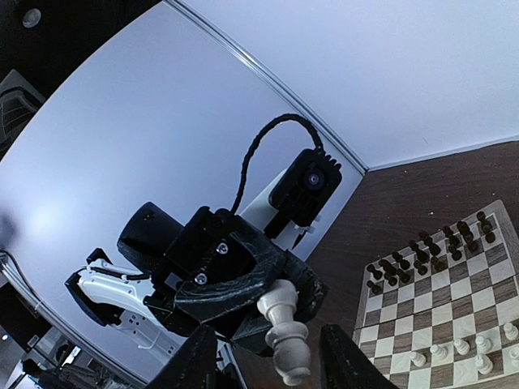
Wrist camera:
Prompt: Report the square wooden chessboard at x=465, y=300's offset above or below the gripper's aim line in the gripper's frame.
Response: down by 15.0 centimeters

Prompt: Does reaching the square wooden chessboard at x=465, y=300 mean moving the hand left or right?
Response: right

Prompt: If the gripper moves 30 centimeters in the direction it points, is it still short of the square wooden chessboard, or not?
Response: no

